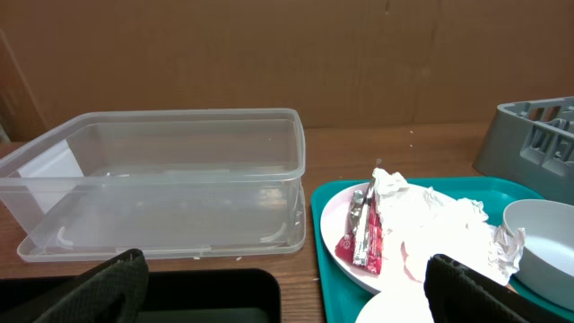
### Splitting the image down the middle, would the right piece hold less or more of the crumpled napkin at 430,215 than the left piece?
More.

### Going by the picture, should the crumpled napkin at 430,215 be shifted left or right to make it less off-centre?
Left.

